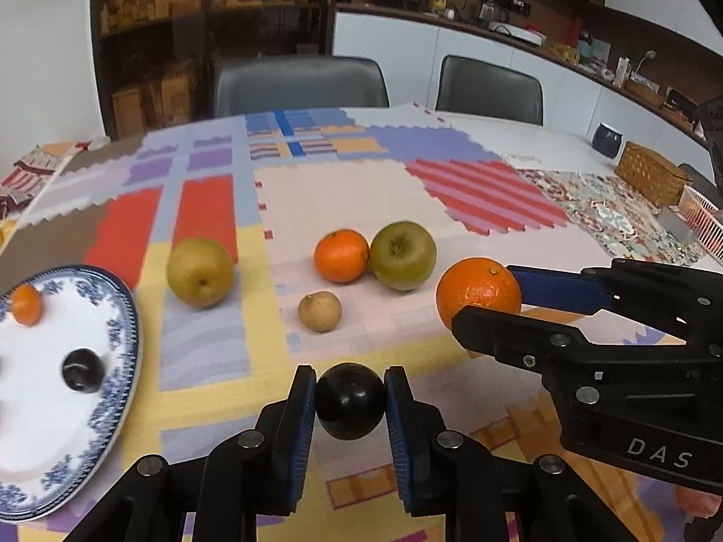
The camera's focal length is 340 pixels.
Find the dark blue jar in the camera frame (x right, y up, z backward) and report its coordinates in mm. (743, 436, -691)
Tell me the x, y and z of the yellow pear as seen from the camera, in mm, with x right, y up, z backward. (-96, 11, -203)
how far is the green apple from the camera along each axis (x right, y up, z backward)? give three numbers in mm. (36, 23, -229)
